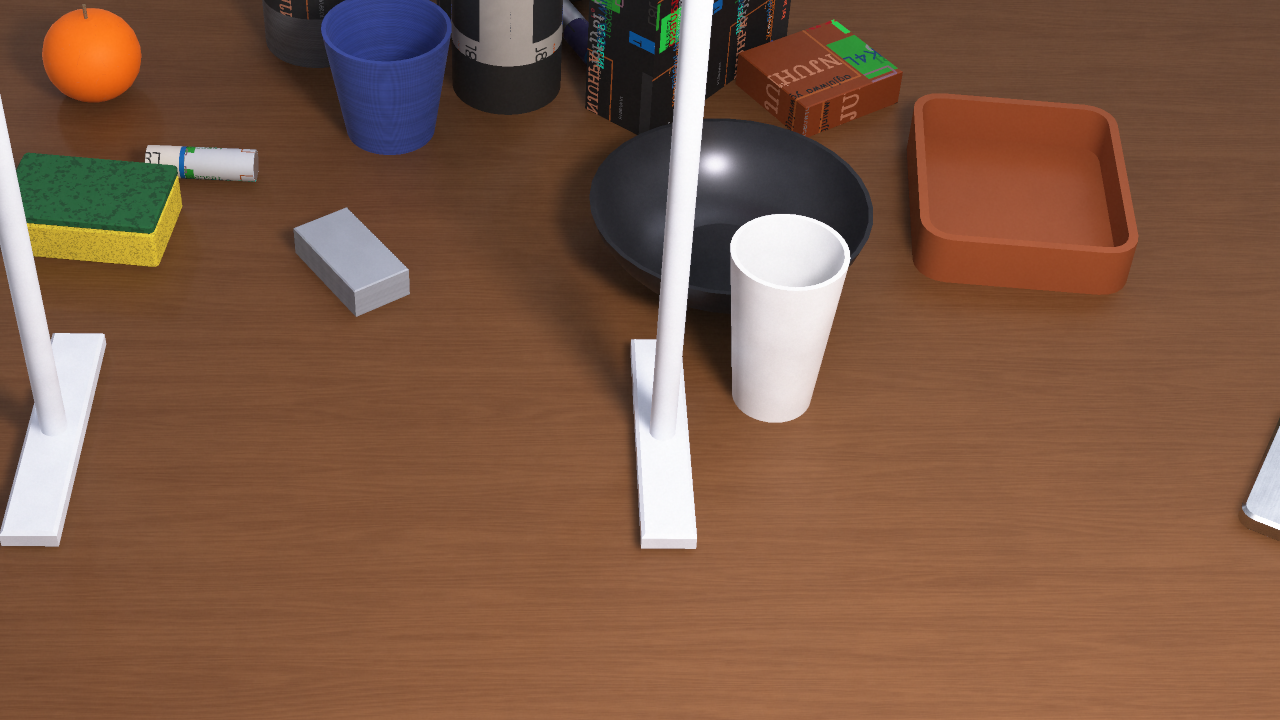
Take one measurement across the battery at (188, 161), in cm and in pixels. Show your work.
Physical span ≈ 7.3 cm
Edge pixels: (145, 160), (258, 165)
Span in the image = sqrt((258 - 145)^2 + (165 - 160)^2) = 113 px
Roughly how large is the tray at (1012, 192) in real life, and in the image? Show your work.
Physical span ≈ 14.2 cm
Edge pixels: (909, 185), (1131, 202)
Span in the image = sqrt((1131 - 909)^2 + (202 - 185)^2) = 223 px
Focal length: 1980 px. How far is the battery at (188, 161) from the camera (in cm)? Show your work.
Distance from the camera = focal length * physical span / span in the image = 1980 * 7.3 / 113 = 127.9 cm
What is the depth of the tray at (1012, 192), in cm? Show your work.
Distance from the camera = focal length * physical span / span in the image = 1980 * 14.2 / 223 = 126.1 cm
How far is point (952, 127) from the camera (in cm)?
136.1
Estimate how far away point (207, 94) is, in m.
1.364
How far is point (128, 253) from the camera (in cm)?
121.9
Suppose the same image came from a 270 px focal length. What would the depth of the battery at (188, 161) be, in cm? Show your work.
Distance from the camera = focal length * physical span / span in the image = 270 * 7.3 / 113 = 17.4 cm
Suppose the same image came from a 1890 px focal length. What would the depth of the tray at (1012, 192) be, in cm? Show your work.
Distance from the camera = focal length * physical span / span in the image = 1890 * 14.2 / 223 = 120.3 cm
